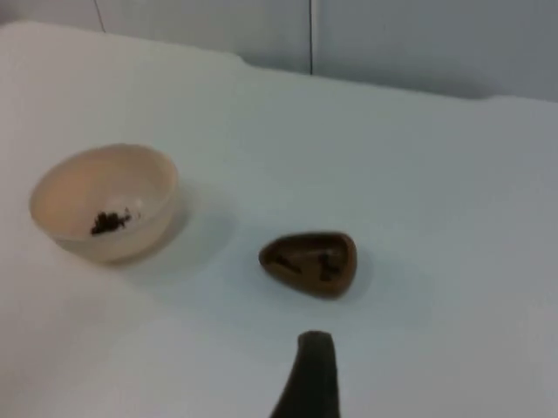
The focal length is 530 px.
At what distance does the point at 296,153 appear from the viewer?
666 mm

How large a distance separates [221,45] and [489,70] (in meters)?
0.410

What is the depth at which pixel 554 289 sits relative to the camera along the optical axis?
1.610 feet

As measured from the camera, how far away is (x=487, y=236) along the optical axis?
544 mm

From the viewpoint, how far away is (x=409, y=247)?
1.770 feet

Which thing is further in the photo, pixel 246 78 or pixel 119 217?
pixel 246 78

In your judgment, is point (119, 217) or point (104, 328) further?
point (119, 217)

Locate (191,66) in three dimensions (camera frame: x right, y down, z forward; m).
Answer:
(-0.137, -0.251, 0.848)

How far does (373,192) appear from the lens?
1.978 ft

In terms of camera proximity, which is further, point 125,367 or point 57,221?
point 57,221

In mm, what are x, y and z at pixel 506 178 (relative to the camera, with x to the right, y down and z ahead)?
(258, -52, 607)

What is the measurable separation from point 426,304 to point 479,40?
0.390 metres

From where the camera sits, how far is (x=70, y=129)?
737 mm

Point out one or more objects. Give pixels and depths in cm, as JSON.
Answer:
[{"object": "cup", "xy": [309, 262], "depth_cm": 52.6}, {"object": "bowl", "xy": [105, 200], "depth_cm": 59.7}]

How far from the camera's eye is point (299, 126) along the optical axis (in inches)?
27.94

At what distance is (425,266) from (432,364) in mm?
109

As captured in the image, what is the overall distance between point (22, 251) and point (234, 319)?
0.831 ft

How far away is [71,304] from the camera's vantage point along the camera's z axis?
515 mm
